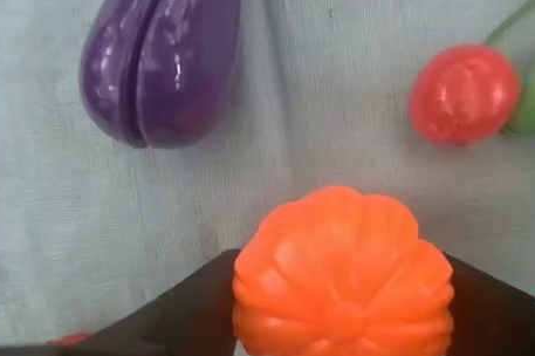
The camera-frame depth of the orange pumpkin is 3.1 inches.
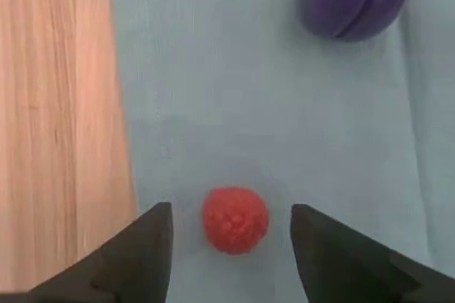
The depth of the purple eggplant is 4.2 inches.
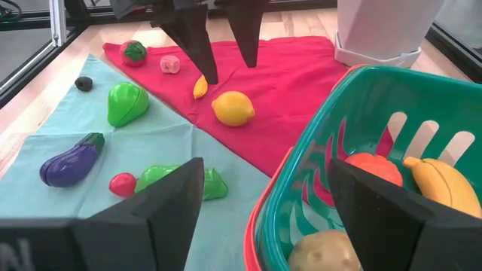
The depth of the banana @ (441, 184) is 8.0 inches.
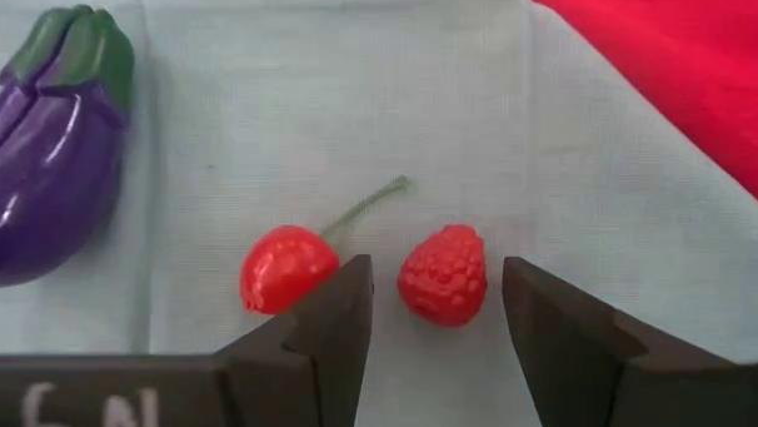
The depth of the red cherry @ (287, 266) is 3.9 inches.
